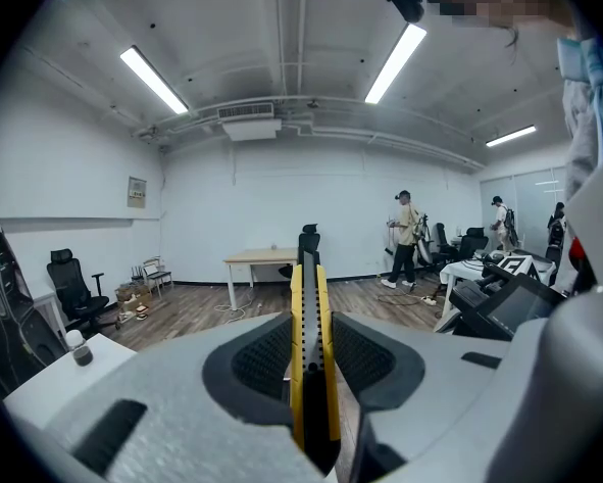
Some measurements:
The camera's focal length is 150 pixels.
Prompt: the depth at the spot at column 308, row 146? Use a full sentence.
Response: The spot at column 308, row 146 has a depth from the camera of 9.0 feet.

Prompt: Give the range difference of the spot at column 181, row 231 relative to the spot at column 348, row 107. Use a full sentence.
Response: The depth gap between the spot at column 348, row 107 and the farther spot at column 181, row 231 is 2.1 feet.

Prompt: Distance of the spot at column 290, row 161 from the lens? Use a full sentence.
Response: Judging by eye, the spot at column 290, row 161 is 9.1 feet from the camera.

Prompt: Tell me if the spot at column 335, row 131 is nearer to the camera than 4.8 feet. Yes or no?
Response: No.

Prompt: camera to the spot at column 278, row 189 distance pls
Use a full sentence.
Response: Along the camera's viewing axis, the spot at column 278, row 189 is 9.3 feet out.

Prompt: What depth does the camera see the spot at column 344, row 221 at? Use a full sentence.
Response: The camera sees the spot at column 344, row 221 at a depth of 9.6 feet.

Prompt: Estimate the true distance between the spot at column 344, row 221 and the spot at column 348, row 107. Use a full sentence.
Response: The straight-line distance between the spot at column 344, row 221 and the spot at column 348, row 107 is 7.0 feet.

